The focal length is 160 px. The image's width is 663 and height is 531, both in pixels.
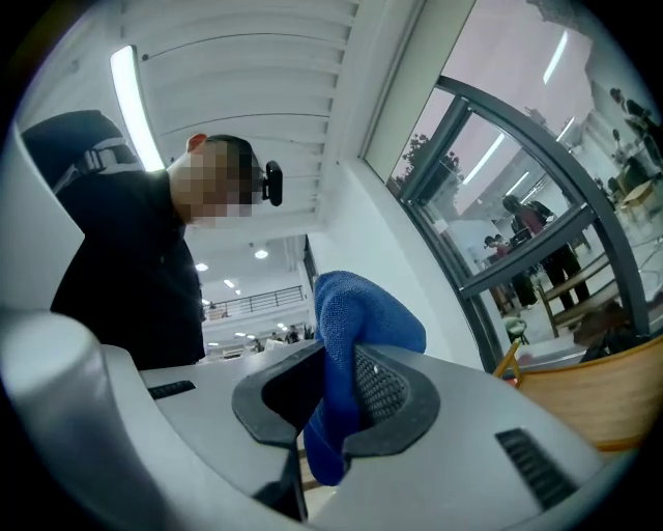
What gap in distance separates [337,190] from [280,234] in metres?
1.087

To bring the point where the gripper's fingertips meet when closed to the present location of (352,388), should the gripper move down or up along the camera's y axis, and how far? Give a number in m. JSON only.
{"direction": "down", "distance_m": 0.036}

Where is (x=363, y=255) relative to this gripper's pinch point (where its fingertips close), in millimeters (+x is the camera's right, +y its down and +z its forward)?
(226, -130, 1343)

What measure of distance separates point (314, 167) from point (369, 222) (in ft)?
3.713

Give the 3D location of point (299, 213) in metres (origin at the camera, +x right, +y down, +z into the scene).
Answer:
(-0.623, -0.794, 2.339)

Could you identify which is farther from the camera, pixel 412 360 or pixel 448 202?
pixel 448 202

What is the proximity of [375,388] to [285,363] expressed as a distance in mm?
53

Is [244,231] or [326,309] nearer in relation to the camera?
[326,309]

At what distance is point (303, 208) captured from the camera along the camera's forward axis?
2301mm

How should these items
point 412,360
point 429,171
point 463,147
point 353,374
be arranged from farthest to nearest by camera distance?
point 429,171, point 463,147, point 353,374, point 412,360

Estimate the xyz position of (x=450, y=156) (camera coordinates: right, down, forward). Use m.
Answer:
(0.704, -0.689, 0.755)

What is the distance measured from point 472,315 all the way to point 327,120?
2111mm

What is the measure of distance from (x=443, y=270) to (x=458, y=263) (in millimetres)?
112

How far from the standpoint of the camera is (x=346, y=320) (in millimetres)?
95

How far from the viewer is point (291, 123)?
1179 millimetres

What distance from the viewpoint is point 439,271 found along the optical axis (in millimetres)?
938

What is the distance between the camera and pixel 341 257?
6.486 feet

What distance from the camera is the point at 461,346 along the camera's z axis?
719mm

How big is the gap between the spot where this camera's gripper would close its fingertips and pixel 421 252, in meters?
1.044

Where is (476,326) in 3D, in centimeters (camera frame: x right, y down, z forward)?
(88.8, 40.7, 78.6)

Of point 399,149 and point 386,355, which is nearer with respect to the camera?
point 386,355

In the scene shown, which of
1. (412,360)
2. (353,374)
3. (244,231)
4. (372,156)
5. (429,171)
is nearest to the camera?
(412,360)

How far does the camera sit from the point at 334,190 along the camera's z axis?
1743 mm

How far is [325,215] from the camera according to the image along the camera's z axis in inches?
86.81

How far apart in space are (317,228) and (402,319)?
2373 mm

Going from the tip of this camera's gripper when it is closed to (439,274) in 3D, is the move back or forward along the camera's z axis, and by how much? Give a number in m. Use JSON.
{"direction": "forward", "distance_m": 0.820}

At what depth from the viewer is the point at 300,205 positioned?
2233 mm
